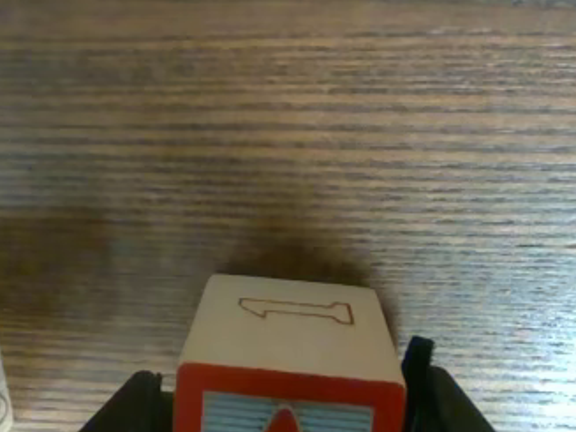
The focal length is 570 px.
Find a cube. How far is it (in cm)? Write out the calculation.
Location: (289, 385)
Edges: (175, 393), (403, 404)
Span in pixels = sqrt((403 - 175)^2 + (404 - 393)^2) = 228 px
True span: about 3.0 cm
Depth = focal length * true span / span in pixels = 570 * 3.0 / 228 = 7.5 cm
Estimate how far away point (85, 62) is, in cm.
9.6
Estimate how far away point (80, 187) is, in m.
0.101
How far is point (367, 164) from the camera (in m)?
0.097
